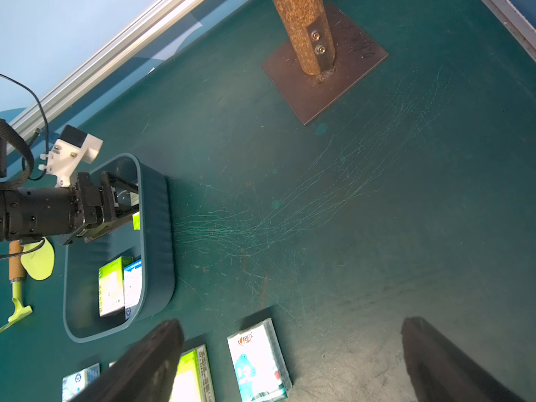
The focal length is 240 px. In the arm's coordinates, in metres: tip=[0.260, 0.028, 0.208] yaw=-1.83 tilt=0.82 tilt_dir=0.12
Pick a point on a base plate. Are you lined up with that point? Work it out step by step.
Base plate: at (309, 92)
Going straight down, the gripper lands at: (351, 300)
Offset right in the picture ≈ -0.044 m
Offset up in the picture ≈ 0.276 m
Picture right, in the arm's axes = (cos(yaw), sin(yaw)) = (cos(-1.83), sin(-1.83)) = (-0.256, -0.967)
Picture up, in the arm's axes = (-sin(yaw), cos(yaw)) = (0.967, -0.256)
Move = offset right · picture right + offset up · picture up = -0.044 · (-0.256, -0.967) + 0.276 · (0.967, -0.256) = (0.278, -0.028) m
Target = tip + move = (0.260, 0.028) + (0.278, -0.028) = (0.538, 0.000) m
Distance to move = √(0.278² + (-0.028)²) = 0.279 m
Lined up (within 0.02 m)? 0.279 ≥ 0.02, so no
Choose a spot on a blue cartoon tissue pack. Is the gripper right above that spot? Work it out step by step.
Blue cartoon tissue pack: at (262, 374)
Going straight down, the gripper lands at: (351, 300)
Offset right in the picture ≈ -0.100 m
Offset up in the picture ≈ -0.075 m
Picture right, in the arm's axes = (cos(yaw), sin(yaw)) = (cos(-1.83), sin(-1.83)) = (-0.256, -0.967)
Picture up, in the arm's axes = (-sin(yaw), cos(yaw)) = (0.967, -0.256)
Move = offset right · picture right + offset up · picture up = -0.100 · (-0.256, -0.967) + (-0.075) · (0.967, -0.256) = (-0.047, 0.116) m
Target = tip + move = (0.260, 0.028) + (-0.047, 0.116) = (0.213, 0.144) m
Distance to move = √((-0.047)² + 0.116²) = 0.125 m
Lined up (within 0.02 m)? 0.125 ≥ 0.02, so no
